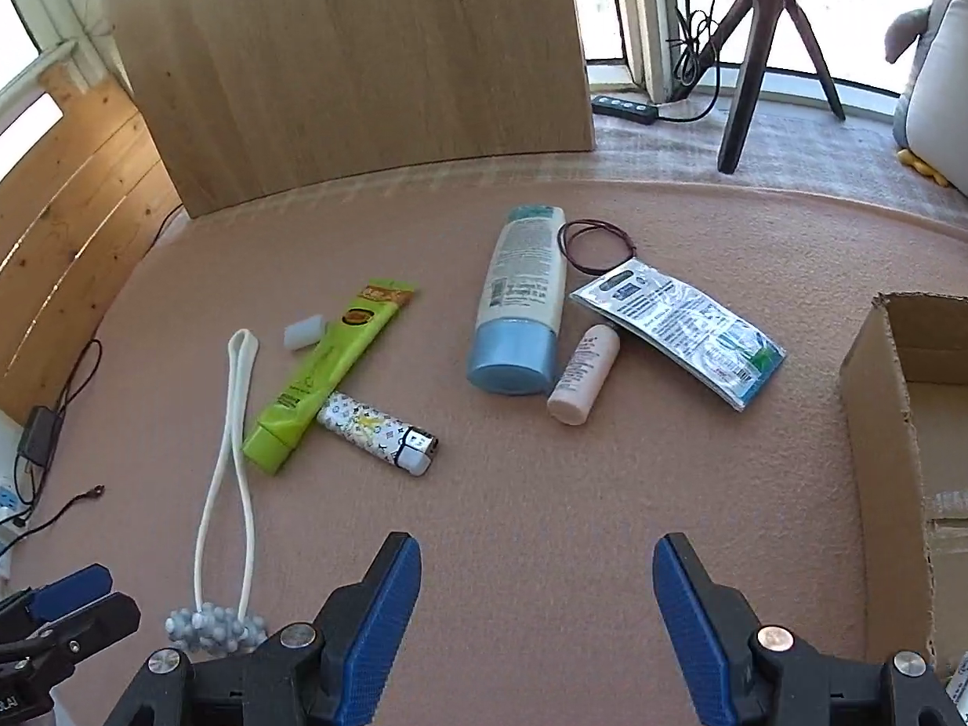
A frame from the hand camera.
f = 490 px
Query: Tapping the green tube on its left edge sends it which way, away from the centre or toward the centre of the image?
A: toward the centre B: away from the centre
Result: A
Query: If the robot turned its wrist camera as little as possible so that the green tube ended up dead centre, would it turn right or left?
A: right B: left
Result: B
